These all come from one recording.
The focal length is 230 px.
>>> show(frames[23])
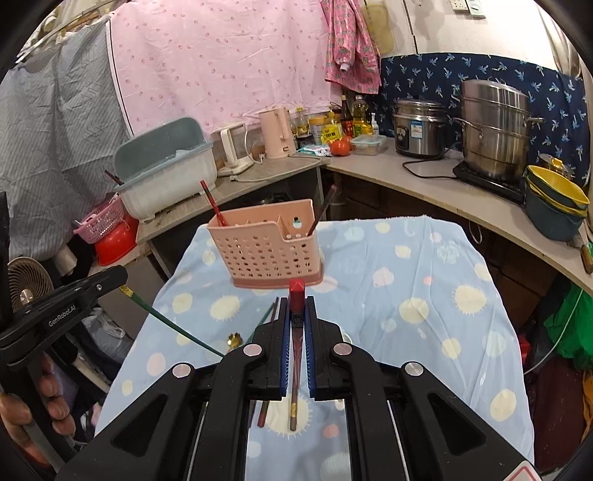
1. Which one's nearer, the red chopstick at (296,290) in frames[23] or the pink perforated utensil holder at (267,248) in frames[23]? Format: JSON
{"estimate": "red chopstick"}
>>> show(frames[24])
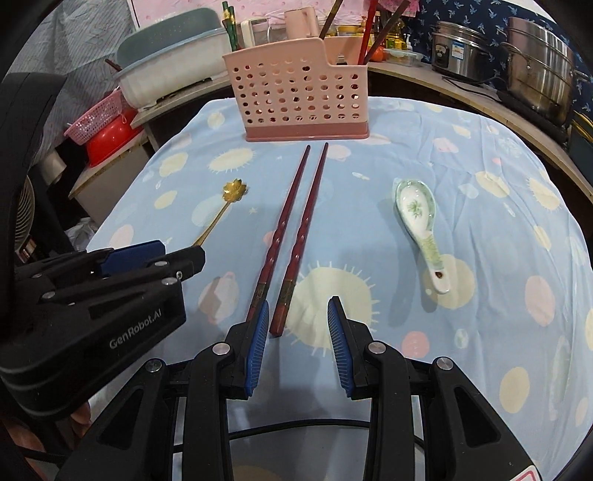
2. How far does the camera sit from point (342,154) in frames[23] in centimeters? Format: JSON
{"estimate_cm": 98.7}
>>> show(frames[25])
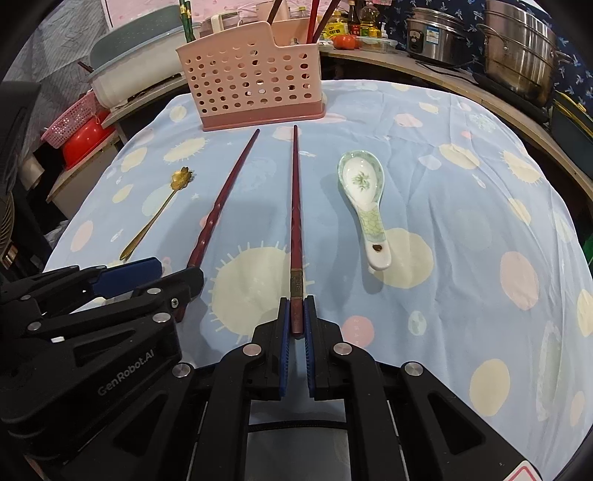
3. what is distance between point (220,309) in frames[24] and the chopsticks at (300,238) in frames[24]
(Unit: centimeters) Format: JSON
{"estimate_cm": 8.4}
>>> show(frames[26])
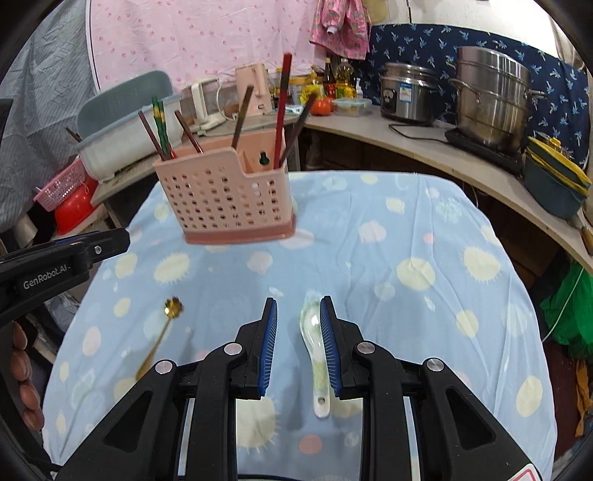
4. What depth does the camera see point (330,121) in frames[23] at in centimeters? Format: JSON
{"estimate_cm": 105.0}
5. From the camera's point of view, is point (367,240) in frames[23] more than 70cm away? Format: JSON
{"estimate": false}
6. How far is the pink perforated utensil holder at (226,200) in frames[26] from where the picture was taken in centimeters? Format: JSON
{"estimate_cm": 29.0}
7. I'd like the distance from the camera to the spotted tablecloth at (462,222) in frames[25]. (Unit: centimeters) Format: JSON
{"estimate_cm": 14.7}
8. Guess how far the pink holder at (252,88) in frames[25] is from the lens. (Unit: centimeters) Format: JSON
{"estimate_cm": 23.7}
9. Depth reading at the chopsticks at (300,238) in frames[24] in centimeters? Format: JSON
{"estimate_cm": 18.6}
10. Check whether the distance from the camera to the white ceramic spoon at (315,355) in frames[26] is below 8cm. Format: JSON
{"estimate": false}
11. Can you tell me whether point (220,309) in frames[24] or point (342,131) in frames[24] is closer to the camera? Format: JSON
{"estimate": "point (220,309) in frames[24]"}
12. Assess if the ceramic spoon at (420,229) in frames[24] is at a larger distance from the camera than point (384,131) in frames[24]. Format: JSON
{"estimate": false}
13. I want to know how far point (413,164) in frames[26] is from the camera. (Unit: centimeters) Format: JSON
{"estimate_cm": 56.1}
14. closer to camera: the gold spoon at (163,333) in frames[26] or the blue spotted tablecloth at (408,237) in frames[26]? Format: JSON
{"estimate": "gold spoon"}
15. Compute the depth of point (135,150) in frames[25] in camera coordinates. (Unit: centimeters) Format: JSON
{"estimate_cm": 29.0}
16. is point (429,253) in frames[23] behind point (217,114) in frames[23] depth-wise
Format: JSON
{"estimate": false}
